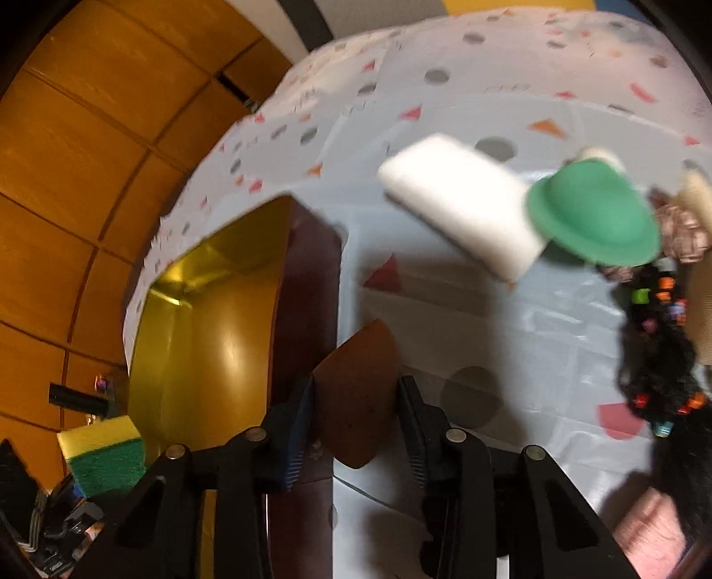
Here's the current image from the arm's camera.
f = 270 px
Estimate how far the brown teardrop-shaped sponge at (356, 401) lies from point (346, 75) in the physical scene. Answer in cm. Just the number. Answer: 44.9
how far away is the brown teardrop-shaped sponge at (356, 401) from the camera in this shot
Answer in cm. Just the number. Answer: 10.9
How much distance separates the camera from point (227, 310)? Answer in cm. Just the number. Answer: 24.1
Say the depth of the white foam block at (459, 201). Answer in cm. Just the number. Answer: 12.1
